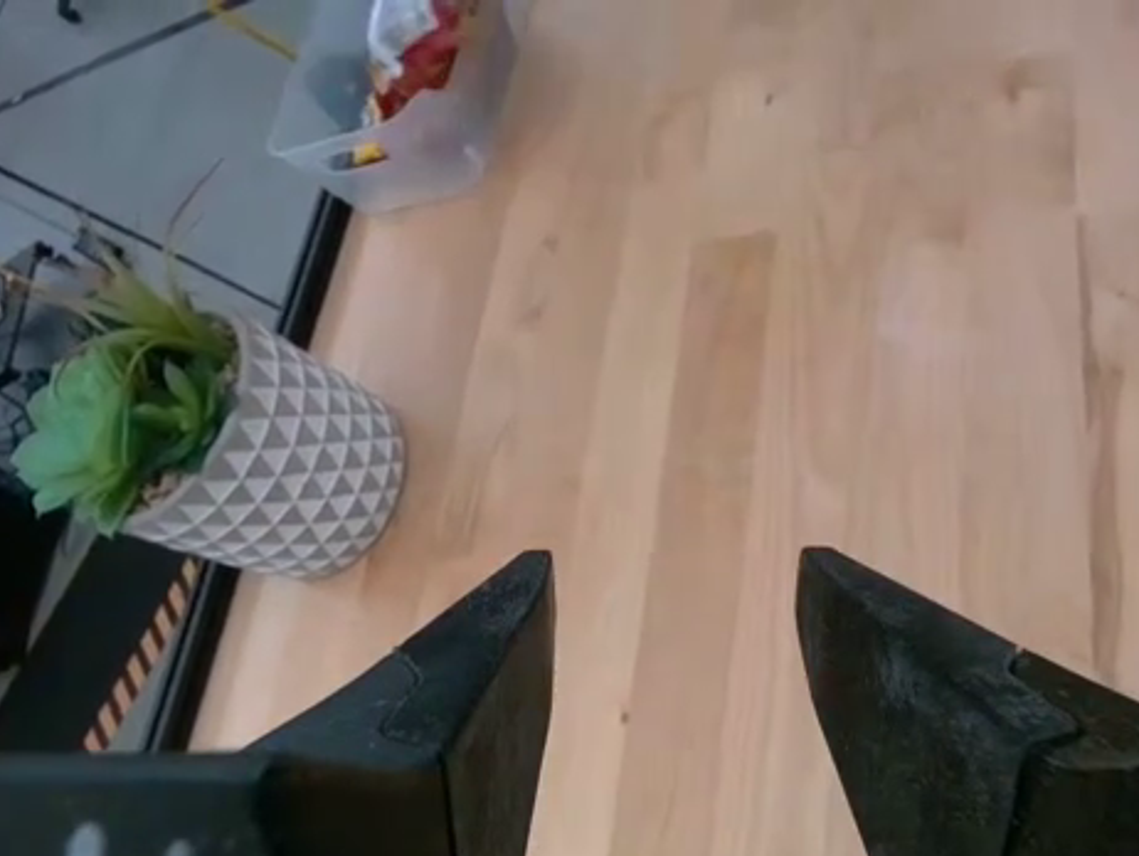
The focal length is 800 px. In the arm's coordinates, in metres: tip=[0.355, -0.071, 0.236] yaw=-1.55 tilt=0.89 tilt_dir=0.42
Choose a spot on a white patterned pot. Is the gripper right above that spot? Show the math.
White patterned pot: at (282, 509)
Where the gripper would land: (907, 749)
Gap right in the picture ≈ -0.286 m
Gap up in the picture ≈ 0.126 m
Picture right, in the arm's axes = (cos(yaw), sin(yaw)) = (cos(-1.55), sin(-1.55)) = (0.021, -1.000)
Picture up, in the arm's axes = (-sin(yaw), cos(yaw)) = (1.000, 0.021)
Move = gap right * picture right + gap up * picture up = -0.286 * (0.021, -1.000) + 0.126 * (1.000, 0.021) = (0.120, 0.289) m
Goal = tip + move = (0.355, -0.071) + (0.120, 0.289) = (0.475, 0.218) m
Distance to move = sqrt(0.120^2 + 0.289^2) = 0.313 m
Lined up (within 0.02 m)? 0.313 >= 0.02, so no
